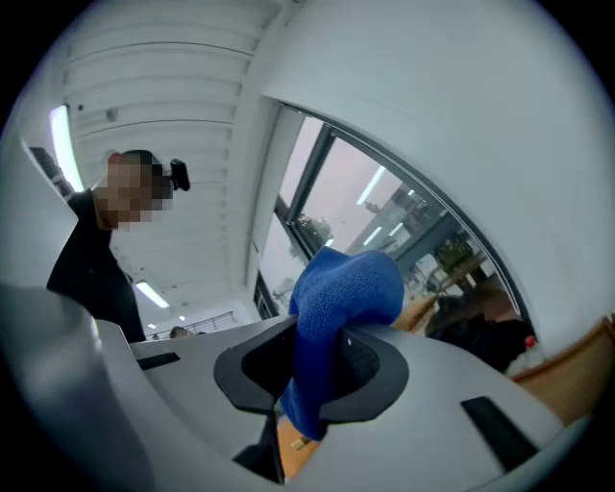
Input: What's the camera's distance to the surface at (272, 278)?
A: 1732 centimeters
B: 843 centimeters
C: 410 centimeters
D: 200 centimeters
Output: D
Input: What's the camera's distance to the surface at (292, 148)?
A: 320 centimeters
B: 97 centimeters
C: 176 centimeters
Output: B
Input: Could you estimate how far the surface at (400, 220) is from the camera?
A: 62 centimeters
B: 14 centimeters
C: 131 centimeters
D: 29 centimeters
Output: A
Input: Estimate, in the real 3D scene, the distance from the surface at (428, 304) to the surface at (272, 278).
A: 192 centimeters
B: 929 centimeters
C: 325 centimeters
D: 550 centimeters
Output: A
